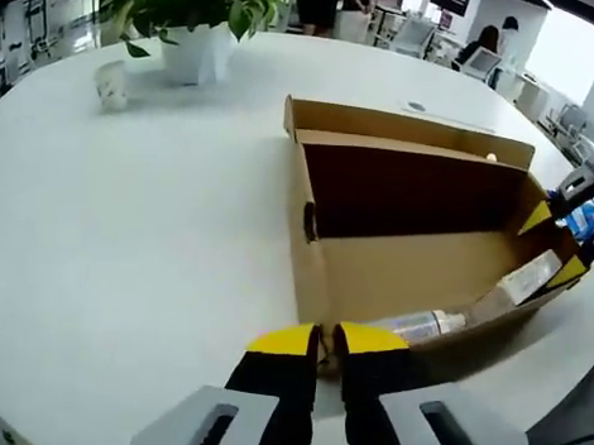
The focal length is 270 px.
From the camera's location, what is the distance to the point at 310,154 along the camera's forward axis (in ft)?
0.679

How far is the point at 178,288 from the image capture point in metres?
0.209

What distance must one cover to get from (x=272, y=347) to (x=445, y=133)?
0.409 m

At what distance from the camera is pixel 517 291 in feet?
0.517

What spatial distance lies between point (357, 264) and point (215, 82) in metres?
0.452

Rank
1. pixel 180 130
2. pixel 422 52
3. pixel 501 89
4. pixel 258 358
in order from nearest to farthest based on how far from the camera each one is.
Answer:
pixel 258 358 → pixel 180 130 → pixel 422 52 → pixel 501 89

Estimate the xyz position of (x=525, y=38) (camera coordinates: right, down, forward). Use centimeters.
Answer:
(453.3, -374.2, 290.5)

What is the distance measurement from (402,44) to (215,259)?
2729mm

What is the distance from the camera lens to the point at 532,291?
15.7cm

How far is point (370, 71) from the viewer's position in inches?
24.71

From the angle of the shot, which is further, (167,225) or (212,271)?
(167,225)

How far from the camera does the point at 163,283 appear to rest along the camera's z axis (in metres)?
0.210

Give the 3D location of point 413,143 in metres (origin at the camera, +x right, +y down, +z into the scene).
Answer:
(0.175, -0.119, 0.364)

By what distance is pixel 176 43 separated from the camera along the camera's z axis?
0.355m

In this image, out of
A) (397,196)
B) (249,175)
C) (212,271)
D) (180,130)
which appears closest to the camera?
(212,271)

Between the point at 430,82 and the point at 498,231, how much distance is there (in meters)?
0.608

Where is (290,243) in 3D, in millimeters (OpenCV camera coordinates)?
(-7, 20, 252)

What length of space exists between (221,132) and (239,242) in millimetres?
190

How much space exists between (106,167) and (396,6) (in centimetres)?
361.5

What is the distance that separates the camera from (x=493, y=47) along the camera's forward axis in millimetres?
1811

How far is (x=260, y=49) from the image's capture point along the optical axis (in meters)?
0.655

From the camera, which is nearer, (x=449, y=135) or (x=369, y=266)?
(x=369, y=266)

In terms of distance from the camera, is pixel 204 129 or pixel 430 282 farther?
pixel 204 129
